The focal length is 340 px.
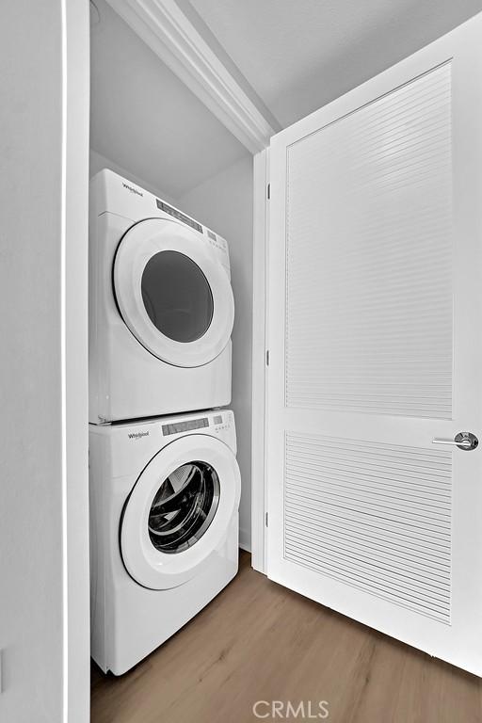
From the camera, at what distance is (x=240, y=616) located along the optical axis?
143cm

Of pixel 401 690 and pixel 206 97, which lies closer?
pixel 401 690

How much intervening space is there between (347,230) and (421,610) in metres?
1.43

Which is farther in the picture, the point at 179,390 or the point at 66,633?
the point at 179,390

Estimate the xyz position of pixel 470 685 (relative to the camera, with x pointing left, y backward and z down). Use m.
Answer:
(-0.74, -1.10, 1.04)

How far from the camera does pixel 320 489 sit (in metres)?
1.46

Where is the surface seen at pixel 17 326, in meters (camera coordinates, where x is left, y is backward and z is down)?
(0.51, -0.78, -0.08)

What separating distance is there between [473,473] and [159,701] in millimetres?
1215

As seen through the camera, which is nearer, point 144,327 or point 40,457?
point 40,457

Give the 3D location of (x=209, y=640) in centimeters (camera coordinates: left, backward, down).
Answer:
(12, -130, 106)

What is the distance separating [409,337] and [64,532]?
4.04ft

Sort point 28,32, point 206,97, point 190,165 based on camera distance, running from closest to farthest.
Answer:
point 28,32
point 206,97
point 190,165

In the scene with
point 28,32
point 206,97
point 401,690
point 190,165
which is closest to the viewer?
point 28,32

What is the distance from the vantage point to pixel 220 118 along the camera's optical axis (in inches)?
63.0

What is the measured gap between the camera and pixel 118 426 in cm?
116

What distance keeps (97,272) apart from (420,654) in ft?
5.78

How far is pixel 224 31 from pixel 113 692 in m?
2.36

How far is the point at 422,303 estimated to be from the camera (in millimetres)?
1211

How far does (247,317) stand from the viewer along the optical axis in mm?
1899

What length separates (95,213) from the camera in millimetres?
1196

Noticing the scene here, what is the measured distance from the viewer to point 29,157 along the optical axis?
2.63 ft

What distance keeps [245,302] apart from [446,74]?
1.19 m

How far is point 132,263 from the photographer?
122 cm
